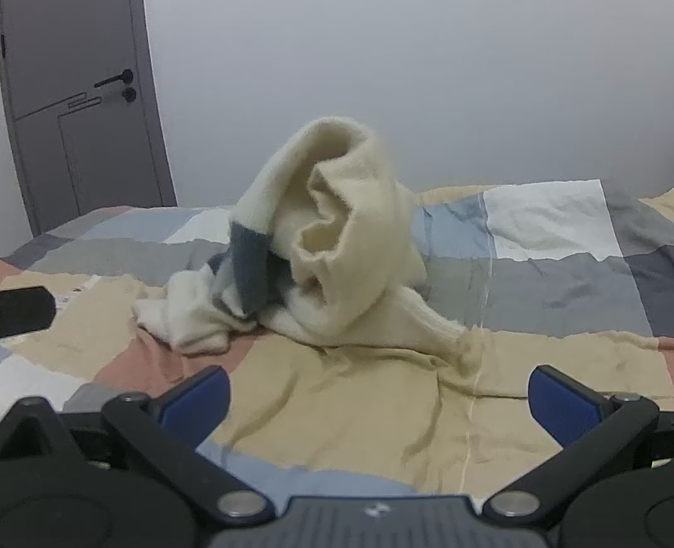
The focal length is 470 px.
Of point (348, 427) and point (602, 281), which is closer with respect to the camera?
point (348, 427)

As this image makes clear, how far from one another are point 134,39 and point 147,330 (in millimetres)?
1323

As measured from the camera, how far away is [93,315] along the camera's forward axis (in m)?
0.601

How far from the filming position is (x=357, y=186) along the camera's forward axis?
0.412 metres

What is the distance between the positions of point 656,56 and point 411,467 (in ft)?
4.092

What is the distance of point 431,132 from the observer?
4.014 ft

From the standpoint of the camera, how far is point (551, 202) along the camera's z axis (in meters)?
0.597

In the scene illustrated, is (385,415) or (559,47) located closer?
(385,415)

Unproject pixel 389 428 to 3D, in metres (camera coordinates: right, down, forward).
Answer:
(0.040, 0.124, 0.351)

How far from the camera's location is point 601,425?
72 millimetres

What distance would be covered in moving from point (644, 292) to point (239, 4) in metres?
1.329

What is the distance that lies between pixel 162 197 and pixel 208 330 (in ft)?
4.186

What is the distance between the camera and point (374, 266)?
15.41 inches

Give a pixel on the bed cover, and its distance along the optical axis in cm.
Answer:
(560, 272), 52.2 cm

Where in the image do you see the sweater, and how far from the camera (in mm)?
(335, 259), 373 mm

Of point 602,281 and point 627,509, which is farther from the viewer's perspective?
point 602,281

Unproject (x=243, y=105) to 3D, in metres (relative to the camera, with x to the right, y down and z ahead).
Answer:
(-0.302, -0.527, 1.362)

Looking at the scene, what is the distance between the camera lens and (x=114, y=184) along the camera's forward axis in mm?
1652

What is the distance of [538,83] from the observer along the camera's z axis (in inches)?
42.28
